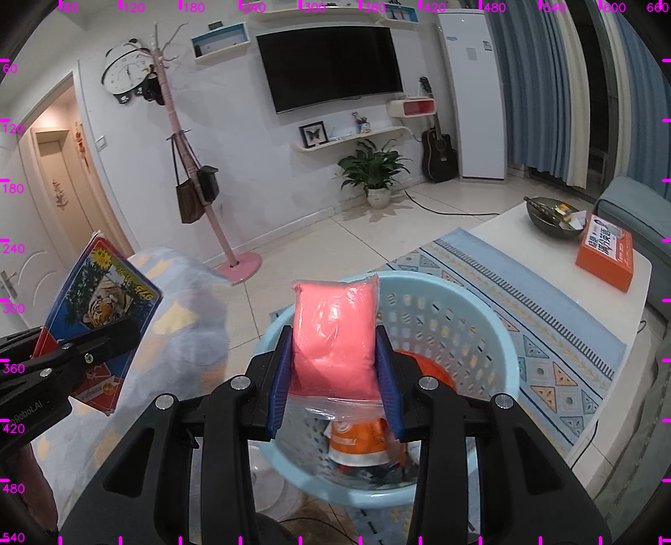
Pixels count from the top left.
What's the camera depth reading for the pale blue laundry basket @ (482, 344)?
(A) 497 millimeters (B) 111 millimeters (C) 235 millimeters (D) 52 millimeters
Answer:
(C) 235 millimeters
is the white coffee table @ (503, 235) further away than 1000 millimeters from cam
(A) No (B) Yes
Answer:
(A) No
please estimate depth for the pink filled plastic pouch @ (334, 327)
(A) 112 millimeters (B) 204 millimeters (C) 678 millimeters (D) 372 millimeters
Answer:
(A) 112 millimeters
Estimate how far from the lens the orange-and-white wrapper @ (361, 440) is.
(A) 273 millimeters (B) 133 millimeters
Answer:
(A) 273 millimeters
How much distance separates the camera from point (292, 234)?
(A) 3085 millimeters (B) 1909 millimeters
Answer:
(B) 1909 millimeters
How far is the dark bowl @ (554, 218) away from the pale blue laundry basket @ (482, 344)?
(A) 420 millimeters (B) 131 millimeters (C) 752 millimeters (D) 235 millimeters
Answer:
(C) 752 millimeters
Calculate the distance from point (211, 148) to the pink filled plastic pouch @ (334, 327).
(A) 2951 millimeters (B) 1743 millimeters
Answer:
(B) 1743 millimeters
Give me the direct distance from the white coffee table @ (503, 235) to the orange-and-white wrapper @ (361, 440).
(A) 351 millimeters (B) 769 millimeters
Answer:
(B) 769 millimeters
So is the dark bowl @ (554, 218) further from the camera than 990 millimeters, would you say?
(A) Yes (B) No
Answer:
(B) No
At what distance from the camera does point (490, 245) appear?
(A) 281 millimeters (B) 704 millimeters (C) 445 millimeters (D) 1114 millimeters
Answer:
(B) 704 millimeters
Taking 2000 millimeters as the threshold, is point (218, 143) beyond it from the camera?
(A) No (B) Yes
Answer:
(A) No
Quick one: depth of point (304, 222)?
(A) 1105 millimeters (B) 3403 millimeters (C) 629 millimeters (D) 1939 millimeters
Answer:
(D) 1939 millimeters
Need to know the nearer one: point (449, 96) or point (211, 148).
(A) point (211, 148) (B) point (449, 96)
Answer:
(A) point (211, 148)
